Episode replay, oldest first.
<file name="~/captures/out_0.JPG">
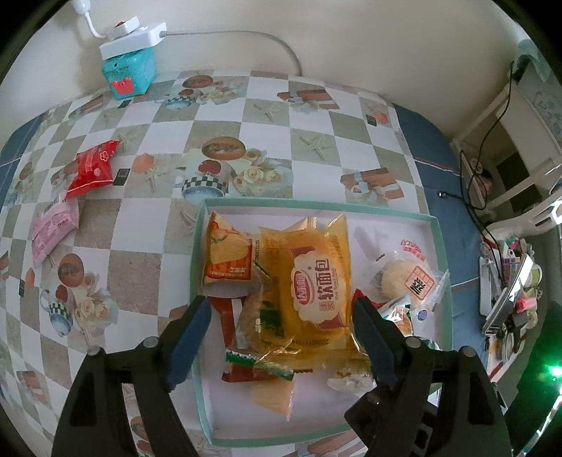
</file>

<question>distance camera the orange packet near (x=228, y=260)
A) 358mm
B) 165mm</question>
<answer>B)</answer>
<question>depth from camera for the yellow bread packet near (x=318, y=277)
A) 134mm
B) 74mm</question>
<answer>A)</answer>
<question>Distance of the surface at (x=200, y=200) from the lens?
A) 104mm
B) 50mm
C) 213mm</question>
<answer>C)</answer>
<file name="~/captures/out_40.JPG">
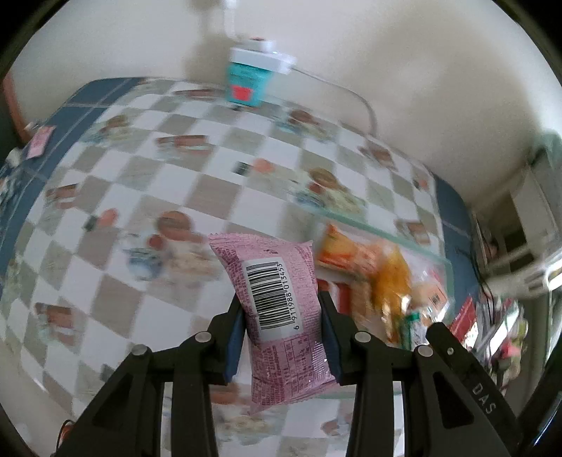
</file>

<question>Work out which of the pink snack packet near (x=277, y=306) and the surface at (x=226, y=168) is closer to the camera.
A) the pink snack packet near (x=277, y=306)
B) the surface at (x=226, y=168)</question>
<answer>A)</answer>
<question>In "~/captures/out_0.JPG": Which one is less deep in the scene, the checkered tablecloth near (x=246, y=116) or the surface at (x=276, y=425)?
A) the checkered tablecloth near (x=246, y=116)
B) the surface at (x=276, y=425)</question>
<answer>B)</answer>
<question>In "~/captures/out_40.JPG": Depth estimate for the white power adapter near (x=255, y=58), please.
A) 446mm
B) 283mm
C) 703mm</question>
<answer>B)</answer>
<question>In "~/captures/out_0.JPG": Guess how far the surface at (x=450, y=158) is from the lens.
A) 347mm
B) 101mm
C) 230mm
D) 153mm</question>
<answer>A)</answer>
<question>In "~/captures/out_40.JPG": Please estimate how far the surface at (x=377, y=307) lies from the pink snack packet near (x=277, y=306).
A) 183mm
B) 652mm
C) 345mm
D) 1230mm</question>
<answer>A)</answer>
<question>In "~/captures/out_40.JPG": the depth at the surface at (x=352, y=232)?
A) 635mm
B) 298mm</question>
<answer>B)</answer>
